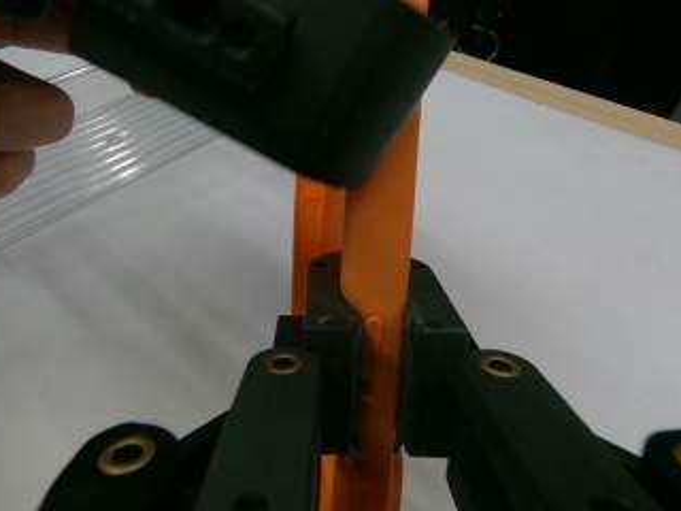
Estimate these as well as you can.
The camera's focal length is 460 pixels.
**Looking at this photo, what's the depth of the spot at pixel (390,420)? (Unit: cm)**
8.3 cm

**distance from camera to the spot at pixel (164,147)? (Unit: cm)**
31.5 cm

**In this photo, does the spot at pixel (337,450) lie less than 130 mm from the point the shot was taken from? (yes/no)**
yes

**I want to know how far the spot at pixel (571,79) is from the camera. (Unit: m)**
1.415 m

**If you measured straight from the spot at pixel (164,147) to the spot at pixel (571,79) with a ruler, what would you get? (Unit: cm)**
144.2 cm

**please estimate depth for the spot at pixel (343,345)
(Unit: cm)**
7.4 cm

